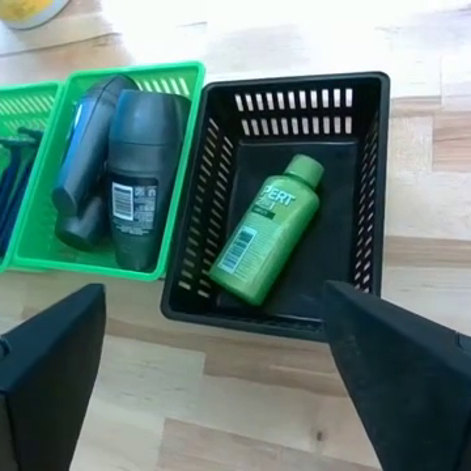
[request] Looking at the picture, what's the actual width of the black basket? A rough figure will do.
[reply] 11 cm.
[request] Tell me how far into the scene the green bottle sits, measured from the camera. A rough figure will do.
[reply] 26 cm.
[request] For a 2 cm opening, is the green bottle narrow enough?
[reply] No.
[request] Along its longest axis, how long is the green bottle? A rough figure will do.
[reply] 10 cm.
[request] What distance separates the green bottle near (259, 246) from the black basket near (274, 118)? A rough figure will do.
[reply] 9 cm.
